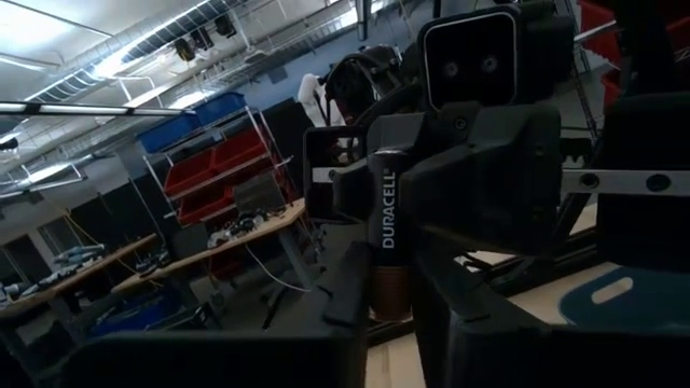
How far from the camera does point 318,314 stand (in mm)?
62

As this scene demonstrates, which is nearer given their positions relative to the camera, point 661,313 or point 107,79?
point 661,313

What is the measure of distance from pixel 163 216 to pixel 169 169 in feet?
2.296

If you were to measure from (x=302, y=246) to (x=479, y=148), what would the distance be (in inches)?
120.56

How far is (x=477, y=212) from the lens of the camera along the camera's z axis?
11.5 centimetres

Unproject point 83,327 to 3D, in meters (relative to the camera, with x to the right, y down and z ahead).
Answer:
(-2.081, 1.027, 2.723)

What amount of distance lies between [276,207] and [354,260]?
298.4 centimetres

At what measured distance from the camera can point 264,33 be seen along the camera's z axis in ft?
13.163

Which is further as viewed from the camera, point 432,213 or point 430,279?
point 432,213

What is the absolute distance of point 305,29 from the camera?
415.1 centimetres

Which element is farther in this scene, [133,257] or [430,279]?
[133,257]

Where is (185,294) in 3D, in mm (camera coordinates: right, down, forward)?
(-1393, 844, 2997)

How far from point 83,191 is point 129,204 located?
0.722 metres

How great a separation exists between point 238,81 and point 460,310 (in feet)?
15.371

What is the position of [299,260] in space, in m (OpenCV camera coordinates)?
(-0.393, 0.516, 2.852)

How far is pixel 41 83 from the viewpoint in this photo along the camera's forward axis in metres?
3.372

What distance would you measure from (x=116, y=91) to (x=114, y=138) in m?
0.570

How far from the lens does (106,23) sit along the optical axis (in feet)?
10.677

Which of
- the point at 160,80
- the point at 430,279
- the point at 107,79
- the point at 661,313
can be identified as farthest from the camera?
the point at 160,80

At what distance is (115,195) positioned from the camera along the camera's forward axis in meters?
4.018

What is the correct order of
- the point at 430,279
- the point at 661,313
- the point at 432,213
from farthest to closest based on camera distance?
the point at 661,313 > the point at 432,213 > the point at 430,279

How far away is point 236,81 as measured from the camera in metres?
4.293

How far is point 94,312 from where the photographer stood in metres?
2.856
